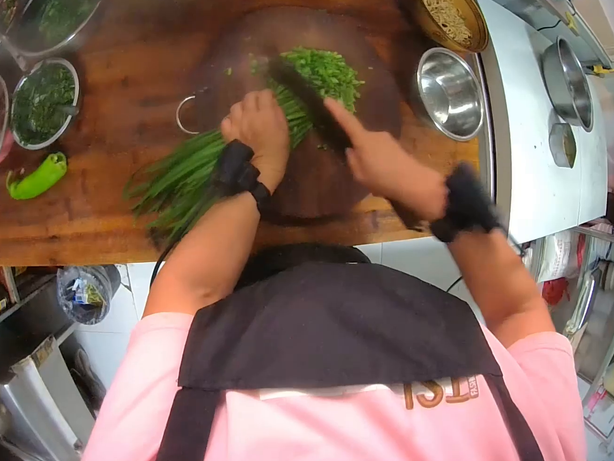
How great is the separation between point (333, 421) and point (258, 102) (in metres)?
0.36

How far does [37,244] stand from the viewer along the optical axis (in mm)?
358

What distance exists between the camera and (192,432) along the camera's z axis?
4.47 inches

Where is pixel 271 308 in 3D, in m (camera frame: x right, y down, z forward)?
(-0.024, 0.055, 0.196)

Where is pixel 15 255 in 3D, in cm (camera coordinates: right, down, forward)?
(-57.4, 5.7, 34.7)

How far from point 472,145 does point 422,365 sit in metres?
0.57

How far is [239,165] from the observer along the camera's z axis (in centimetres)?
30.6

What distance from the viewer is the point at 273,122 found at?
34.7cm

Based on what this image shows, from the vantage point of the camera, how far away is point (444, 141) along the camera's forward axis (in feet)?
1.68

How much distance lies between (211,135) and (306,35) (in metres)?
0.23

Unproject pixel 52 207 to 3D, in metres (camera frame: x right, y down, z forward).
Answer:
(-0.440, -0.039, 0.356)

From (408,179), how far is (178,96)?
351 millimetres

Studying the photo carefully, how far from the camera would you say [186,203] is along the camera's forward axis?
38.8 cm

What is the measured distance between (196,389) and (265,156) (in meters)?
0.27

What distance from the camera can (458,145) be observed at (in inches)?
21.01

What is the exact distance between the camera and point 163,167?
38.7 cm

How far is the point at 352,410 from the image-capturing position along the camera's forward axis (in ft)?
0.44
